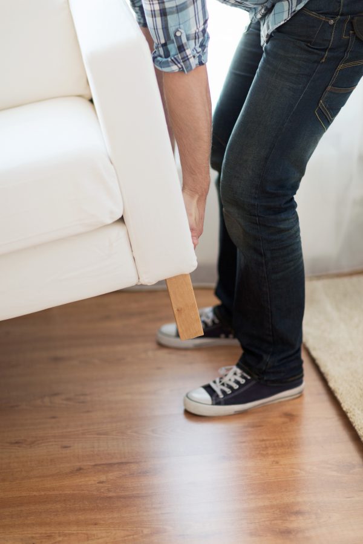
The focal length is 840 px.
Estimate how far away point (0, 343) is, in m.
2.398
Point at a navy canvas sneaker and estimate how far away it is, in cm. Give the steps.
Location: (237, 393)
Edge pixels: (184, 399), (302, 386)
Span in the image = sqrt((302 - 184)**2 + (399 - 386)**2) = 119 px
Actual span ~ 29.4 cm
Depth = focal length * actual span / span in the image = 840 * 29.4 / 119 = 207.5 cm
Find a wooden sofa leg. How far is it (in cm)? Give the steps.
Location: (184, 306)
Edge pixels: (176, 275), (192, 337)
Span in the image = sqrt((192 - 176)**2 + (337 - 275)**2) = 64 px
Actual span ~ 14.5 cm
Depth = focal length * actual span / span in the image = 840 * 14.5 / 64 = 190.3 cm
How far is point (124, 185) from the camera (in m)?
1.762
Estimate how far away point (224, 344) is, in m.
2.339
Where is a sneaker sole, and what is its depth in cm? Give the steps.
Location: (237, 408)
Edge pixels: (187, 410), (300, 395)
Span in the image = sqrt((300 - 187)**2 + (410 - 395)**2) = 114 px
Actual span ~ 27.8 cm
Depth = focal length * actual span / span in the image = 840 * 27.8 / 114 = 204.8 cm
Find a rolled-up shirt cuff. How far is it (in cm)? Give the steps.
Location: (181, 53)
Edge pixels: (153, 60), (207, 46)
Span in the image = sqrt((207 - 153)**2 + (60 - 46)**2) = 56 px
Actual span ~ 11.6 cm
Depth = focal length * actual span / span in the image = 840 * 11.6 / 56 = 174.0 cm
